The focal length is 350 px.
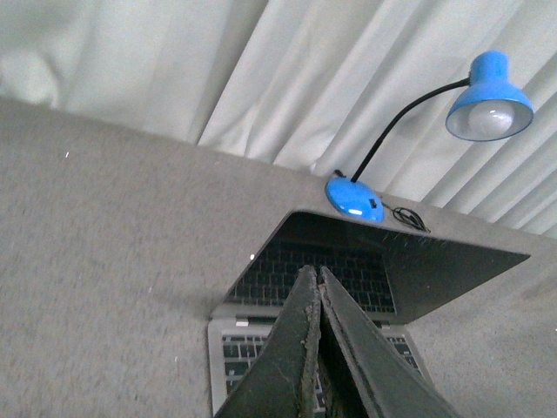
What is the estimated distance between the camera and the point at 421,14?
1.828 feet

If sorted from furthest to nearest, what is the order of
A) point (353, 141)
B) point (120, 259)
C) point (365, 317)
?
point (353, 141), point (120, 259), point (365, 317)

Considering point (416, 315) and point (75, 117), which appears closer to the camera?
point (416, 315)

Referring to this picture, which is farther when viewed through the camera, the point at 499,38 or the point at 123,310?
the point at 499,38

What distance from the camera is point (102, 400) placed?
29.4cm

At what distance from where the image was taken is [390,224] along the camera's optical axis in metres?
0.741

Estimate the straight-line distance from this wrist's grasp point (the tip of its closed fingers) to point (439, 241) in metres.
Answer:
0.249

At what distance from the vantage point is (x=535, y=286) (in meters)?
0.835

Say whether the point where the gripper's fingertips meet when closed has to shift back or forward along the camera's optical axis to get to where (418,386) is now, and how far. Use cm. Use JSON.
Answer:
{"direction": "back", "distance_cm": 4.2}

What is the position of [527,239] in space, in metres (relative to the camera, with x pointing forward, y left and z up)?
(1.059, -0.770, -0.078)

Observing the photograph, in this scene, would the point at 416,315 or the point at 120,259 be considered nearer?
the point at 120,259

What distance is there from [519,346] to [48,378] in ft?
2.359

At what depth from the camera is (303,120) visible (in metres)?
0.648

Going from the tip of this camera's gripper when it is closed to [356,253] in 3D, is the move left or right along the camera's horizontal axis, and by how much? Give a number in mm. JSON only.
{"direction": "right", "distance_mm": 59}

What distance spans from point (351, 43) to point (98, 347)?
550 mm

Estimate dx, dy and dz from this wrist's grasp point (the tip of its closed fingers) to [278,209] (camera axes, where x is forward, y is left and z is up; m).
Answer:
(0.511, 0.009, 0.026)

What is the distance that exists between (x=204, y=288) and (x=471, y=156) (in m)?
0.703

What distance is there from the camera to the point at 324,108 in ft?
2.078

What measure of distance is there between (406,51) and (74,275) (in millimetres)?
597

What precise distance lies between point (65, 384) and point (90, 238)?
16.8 centimetres

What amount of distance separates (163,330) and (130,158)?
0.962ft

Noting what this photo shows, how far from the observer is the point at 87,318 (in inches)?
13.29

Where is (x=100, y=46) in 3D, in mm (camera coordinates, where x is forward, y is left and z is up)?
(500, 258, 243)

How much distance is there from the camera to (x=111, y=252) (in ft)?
1.325

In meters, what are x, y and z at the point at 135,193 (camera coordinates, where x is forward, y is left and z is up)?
(0.489, 0.202, 0.028)

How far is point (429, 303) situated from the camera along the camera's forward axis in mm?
444

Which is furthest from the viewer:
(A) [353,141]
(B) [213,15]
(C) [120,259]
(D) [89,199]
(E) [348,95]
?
(A) [353,141]
